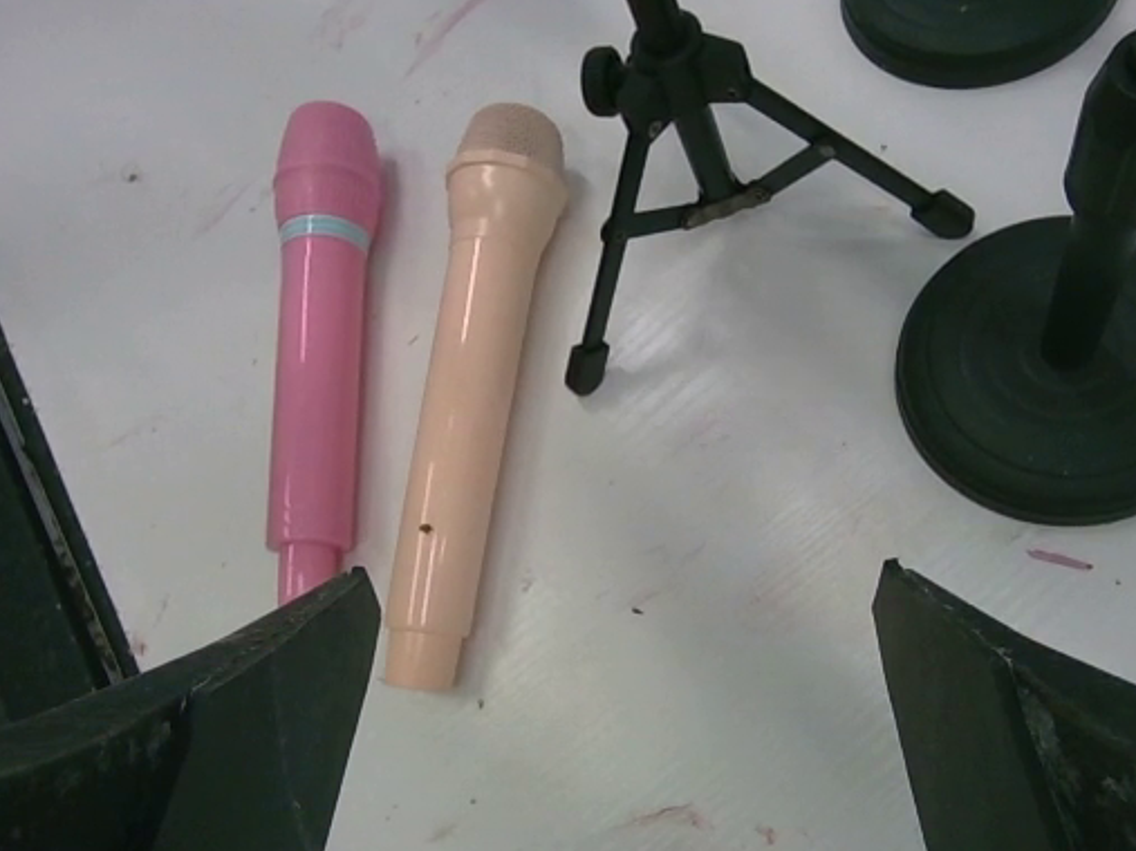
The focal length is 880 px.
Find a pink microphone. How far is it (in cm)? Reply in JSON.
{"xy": [328, 166], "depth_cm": 37.5}
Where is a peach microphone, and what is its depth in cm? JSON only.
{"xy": [507, 169], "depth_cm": 34.1}
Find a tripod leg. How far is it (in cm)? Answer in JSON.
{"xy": [592, 352], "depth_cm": 33.6}
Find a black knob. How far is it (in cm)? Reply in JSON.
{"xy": [601, 72], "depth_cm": 27.4}
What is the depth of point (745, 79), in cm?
27.1
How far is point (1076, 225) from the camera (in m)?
0.219
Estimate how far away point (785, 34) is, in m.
0.378
